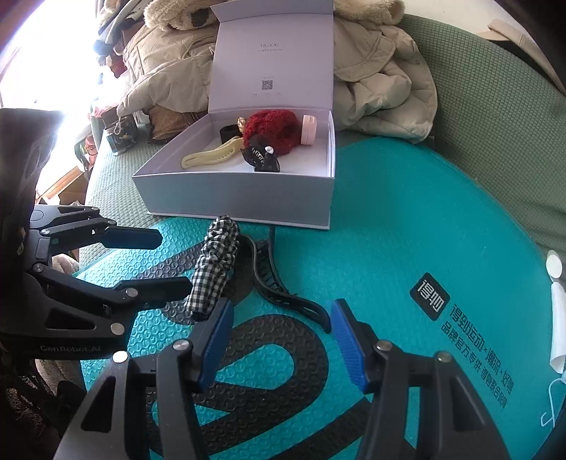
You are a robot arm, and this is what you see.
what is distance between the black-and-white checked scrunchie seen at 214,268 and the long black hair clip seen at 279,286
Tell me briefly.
Looks like 2.1 inches.

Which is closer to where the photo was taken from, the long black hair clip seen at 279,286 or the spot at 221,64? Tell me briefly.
The long black hair clip seen at 279,286 is the nearer one.

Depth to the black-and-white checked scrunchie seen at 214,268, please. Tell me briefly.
Roughly 6.6 inches.

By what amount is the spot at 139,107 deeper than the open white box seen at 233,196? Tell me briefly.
It's 4.3 inches farther away.

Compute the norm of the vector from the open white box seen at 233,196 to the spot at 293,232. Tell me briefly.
Close to 2.8 inches.

